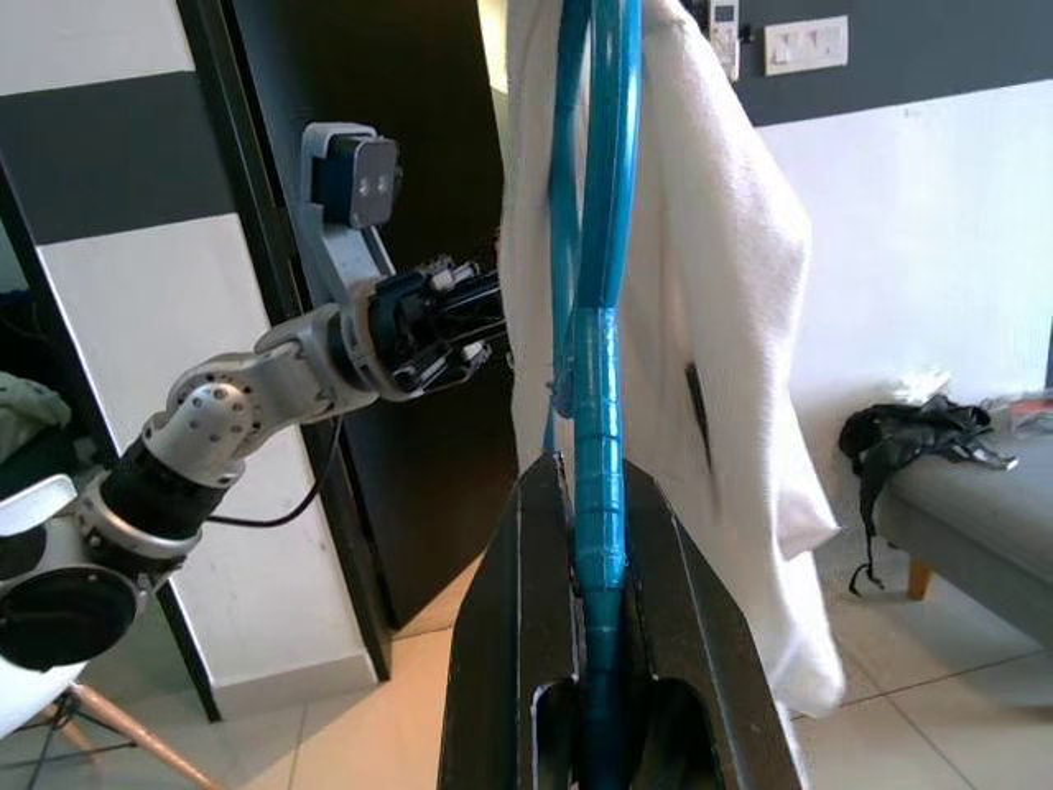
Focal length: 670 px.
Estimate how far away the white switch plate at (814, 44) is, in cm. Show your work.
Physical size ≈ 13.9 cm
Edges: (766, 51), (847, 40)
Size in the image = sqrt((847 - 766)^2 + (51 - 40)^2) = 82 px
Distance from the camera = focal length * physical size / size in the image = 670 * 13.9 / 82 = 113.6 cm
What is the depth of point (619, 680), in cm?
7.1
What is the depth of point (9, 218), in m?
0.980
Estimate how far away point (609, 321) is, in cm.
8.7
